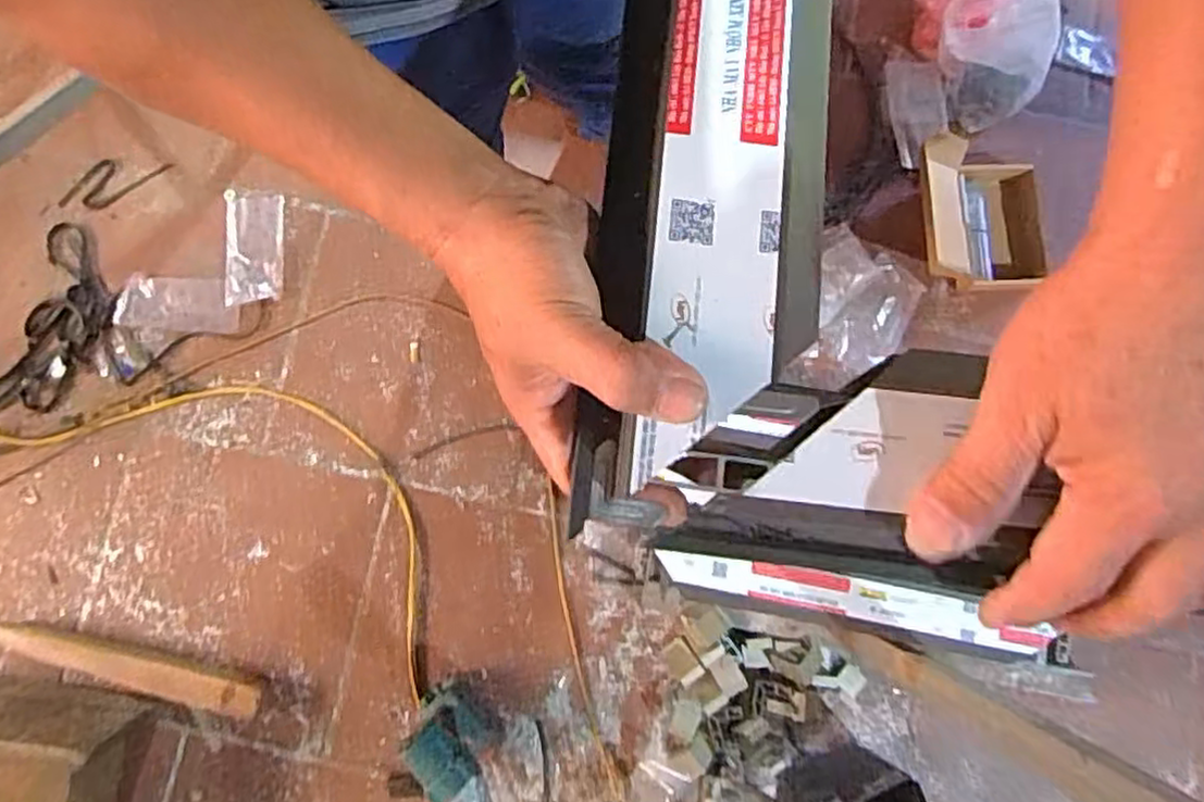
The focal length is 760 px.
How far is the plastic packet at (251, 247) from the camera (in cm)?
122.9
